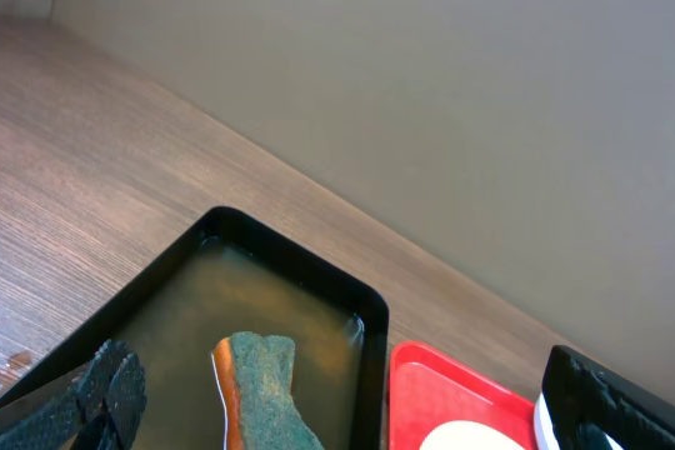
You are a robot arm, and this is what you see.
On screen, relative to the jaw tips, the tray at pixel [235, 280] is higher.
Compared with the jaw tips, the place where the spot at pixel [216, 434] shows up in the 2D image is lower.
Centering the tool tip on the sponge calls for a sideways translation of 6.1 cm to the left.
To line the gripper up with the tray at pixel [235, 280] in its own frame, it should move 9.6 cm to the left and 13.0 cm down.
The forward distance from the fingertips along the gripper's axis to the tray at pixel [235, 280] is 23.2 cm.
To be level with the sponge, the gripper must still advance 13.2 cm.
